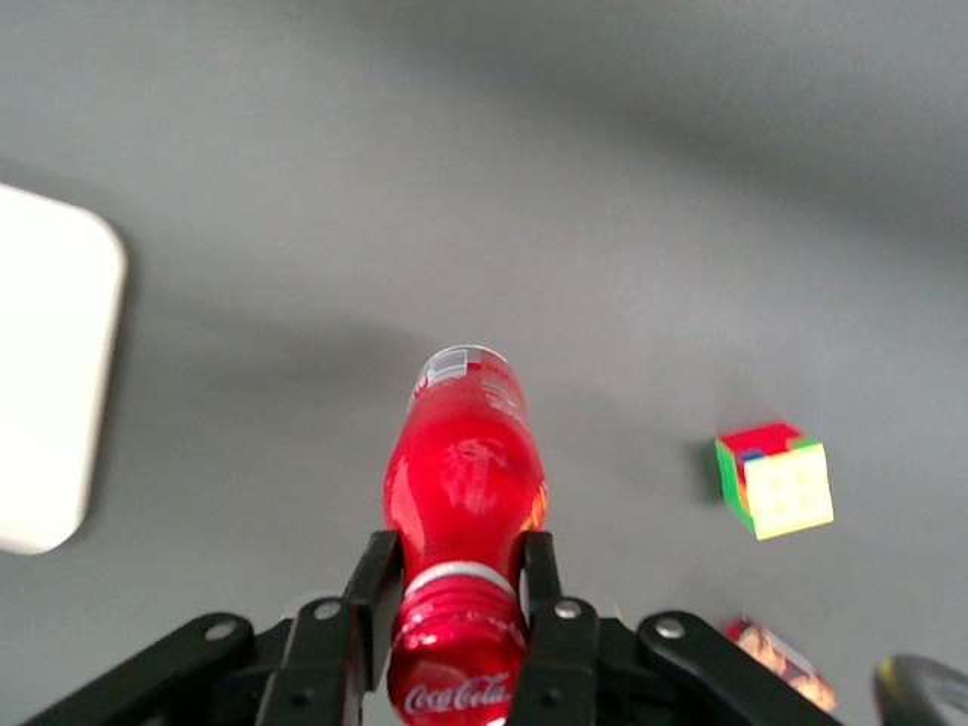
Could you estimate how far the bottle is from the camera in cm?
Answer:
Around 16.2 cm
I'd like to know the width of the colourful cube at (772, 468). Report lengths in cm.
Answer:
Around 7.5 cm
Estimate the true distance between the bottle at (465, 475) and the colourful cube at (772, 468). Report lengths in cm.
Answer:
Around 31.9 cm
